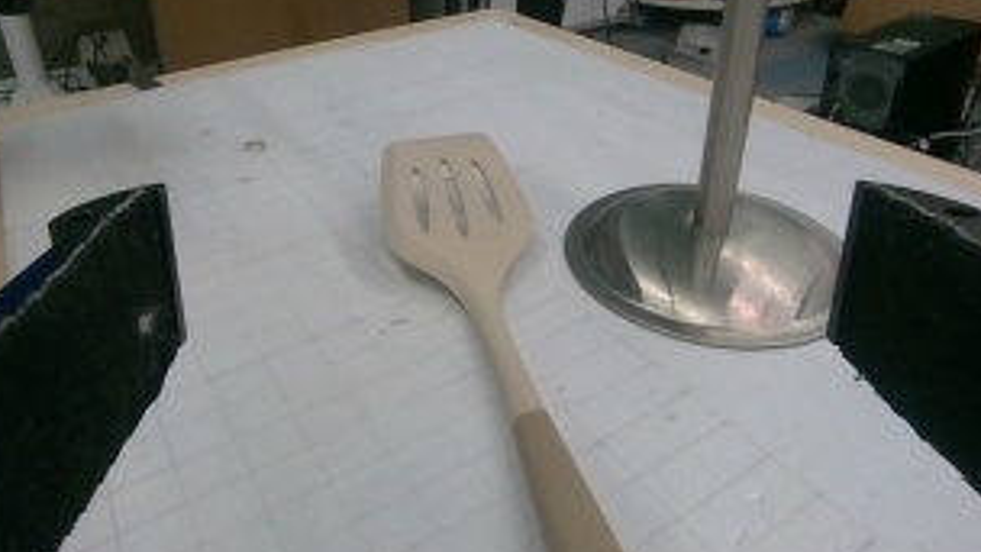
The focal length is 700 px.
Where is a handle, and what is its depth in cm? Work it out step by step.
Position in the image: (559, 482)
Opposite edges: (538, 511), (586, 485)
Size in the image = sqrt((586 - 538)^2 + (511 - 485)^2) = 55 px
Real size ≈ 1.8 cm
Depth = focal length * real size / size in the image = 700 * 1.8 / 55 = 22.9 cm
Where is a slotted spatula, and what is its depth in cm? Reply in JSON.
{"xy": [479, 240], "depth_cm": 35.7}
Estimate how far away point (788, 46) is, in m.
2.575
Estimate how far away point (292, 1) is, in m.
2.027
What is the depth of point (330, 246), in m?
0.396
